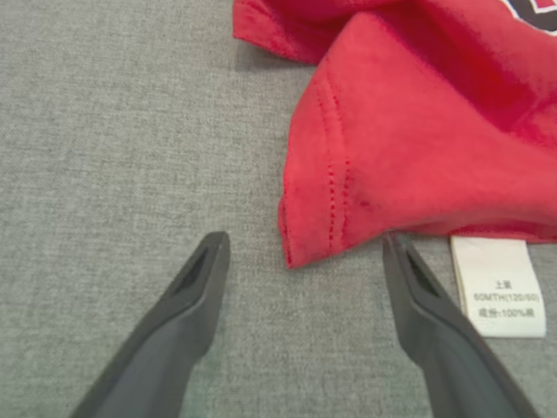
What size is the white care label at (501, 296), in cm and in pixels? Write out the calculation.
Actual span ≈ 3.2 cm
Edges: (491, 239), (508, 337)
Span in the image = √((508 − 491)² + (337 − 239)²) = 99 px
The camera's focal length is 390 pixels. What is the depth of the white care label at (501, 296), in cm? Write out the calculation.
Distance from the camera = focal length × actual span ÷ span in the image = 390 × 3.2 ÷ 99 = 12.6 cm
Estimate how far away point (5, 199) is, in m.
0.109
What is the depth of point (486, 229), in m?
0.129
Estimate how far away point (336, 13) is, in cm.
14.2
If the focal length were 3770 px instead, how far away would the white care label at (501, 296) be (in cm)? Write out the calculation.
Distance from the camera = focal length × actual span ÷ span in the image = 3770 × 3.2 ÷ 99 = 121.9 cm
